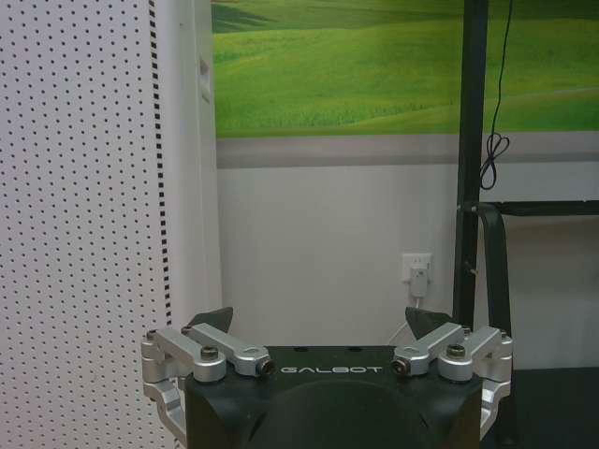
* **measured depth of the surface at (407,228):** 1.083 meters
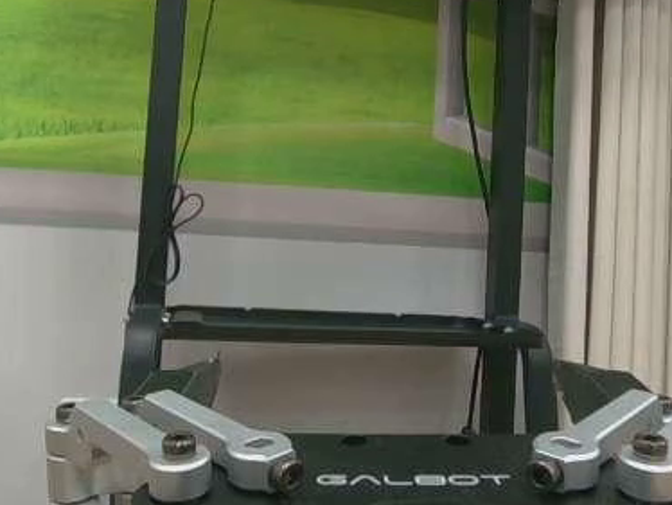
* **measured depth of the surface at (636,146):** 1.074 meters
